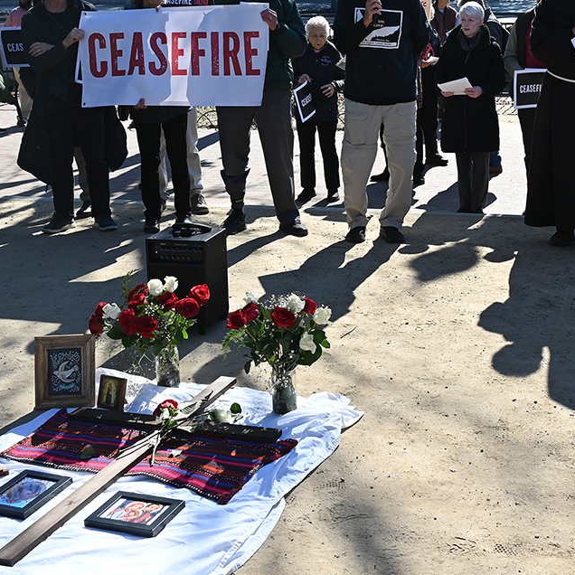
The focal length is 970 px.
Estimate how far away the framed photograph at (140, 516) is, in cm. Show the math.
Endpoints: (85, 525), (184, 502)
Actual size ≈ 35.5 cm
Size in the image = √((184 - 85)² + (525 - 502)²) = 102 px
Depth = focal length × actual size / size in the image = 970 × 35.5 / 102 = 337.6 cm
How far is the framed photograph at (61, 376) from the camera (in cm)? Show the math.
Endpoints: (63, 334), (63, 407)
Actual size ≈ 32.3 cm
Size in the image = 407 - 334 = 73 px
Depth = focal length × actual size / size in the image = 970 × 32.3 / 73 = 429.2 cm
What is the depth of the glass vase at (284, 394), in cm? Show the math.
Endpoints: (282, 369), (282, 414)
Actual size ≈ 20.0 cm
Size in the image = 414 - 369 = 45 px
Depth = focal length × actual size / size in the image = 970 × 20.0 / 45 = 431.1 cm
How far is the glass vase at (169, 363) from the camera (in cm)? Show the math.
Endpoints: (168, 344), (172, 387)
Actual size ≈ 19.8 cm
Size in the image = √((172 - 168)² + (387 - 344)²) = 43 px
Depth = focal length × actual size / size in the image = 970 × 19.8 / 43 = 446.7 cm
